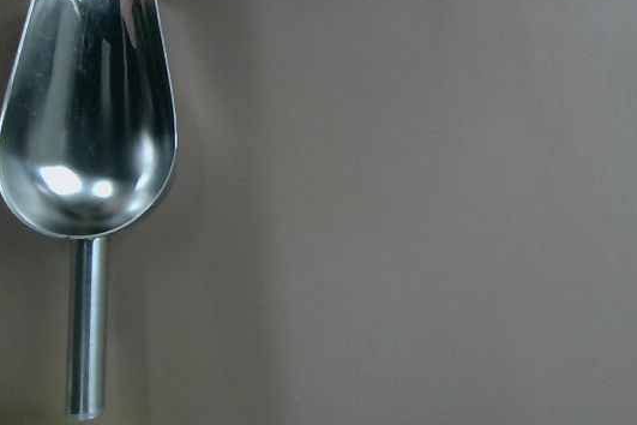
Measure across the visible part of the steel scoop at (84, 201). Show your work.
Actual size: about 8.0 cm
Opposite edges: (4, 201), (157, 201)
Size in the image = 157 - 4 = 153 px
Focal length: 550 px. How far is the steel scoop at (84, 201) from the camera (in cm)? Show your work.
Distance from the camera = focal length * actual size / size in the image = 550 * 8.0 / 153 = 28.8 cm
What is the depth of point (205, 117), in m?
0.342
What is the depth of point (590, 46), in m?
0.346
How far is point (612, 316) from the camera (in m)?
0.356
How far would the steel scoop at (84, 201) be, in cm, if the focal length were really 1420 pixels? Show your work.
Distance from the camera = focal length * actual size / size in the image = 1420 * 8.0 / 153 = 74.2 cm
